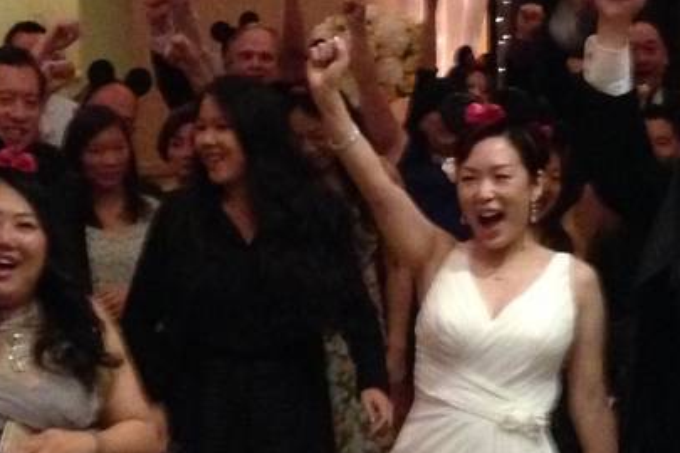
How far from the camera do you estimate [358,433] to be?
510 centimetres

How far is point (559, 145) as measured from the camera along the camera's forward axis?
5021 mm

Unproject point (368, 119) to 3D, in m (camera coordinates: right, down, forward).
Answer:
(0.08, -0.29, 5.56)

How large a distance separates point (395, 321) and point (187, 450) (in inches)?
51.2

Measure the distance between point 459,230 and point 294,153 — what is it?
1.20 metres

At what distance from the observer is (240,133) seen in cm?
458

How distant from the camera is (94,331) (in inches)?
130

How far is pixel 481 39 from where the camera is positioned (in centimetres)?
1108

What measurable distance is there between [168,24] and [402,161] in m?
1.27

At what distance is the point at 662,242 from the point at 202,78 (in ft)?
8.84

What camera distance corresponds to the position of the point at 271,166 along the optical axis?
15.0 feet

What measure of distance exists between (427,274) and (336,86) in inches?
17.0

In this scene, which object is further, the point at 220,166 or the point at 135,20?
the point at 135,20

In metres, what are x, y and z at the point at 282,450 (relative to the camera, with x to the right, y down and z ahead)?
(-0.13, 0.50, 4.54)

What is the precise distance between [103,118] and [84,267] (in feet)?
2.82

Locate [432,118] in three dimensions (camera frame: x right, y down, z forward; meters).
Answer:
(0.28, -0.32, 5.99)

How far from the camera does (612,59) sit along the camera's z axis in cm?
386

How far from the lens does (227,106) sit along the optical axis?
4585mm

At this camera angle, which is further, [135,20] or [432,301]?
[135,20]

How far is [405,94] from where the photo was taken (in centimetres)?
659
